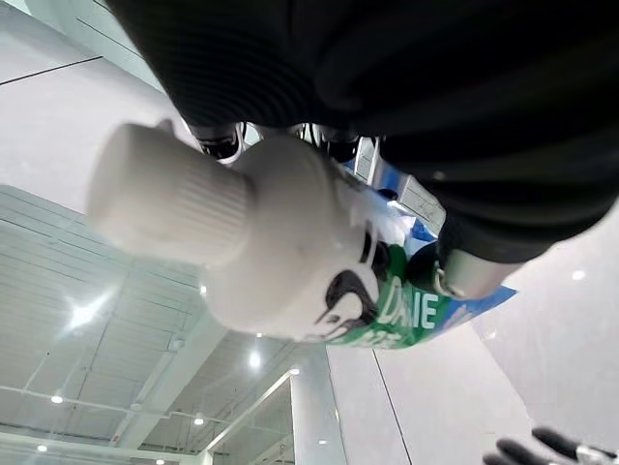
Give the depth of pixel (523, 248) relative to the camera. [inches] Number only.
3.1

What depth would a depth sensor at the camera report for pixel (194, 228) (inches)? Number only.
2.4

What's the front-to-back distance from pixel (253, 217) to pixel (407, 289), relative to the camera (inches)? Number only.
1.9

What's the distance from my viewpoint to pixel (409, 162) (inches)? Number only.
2.9

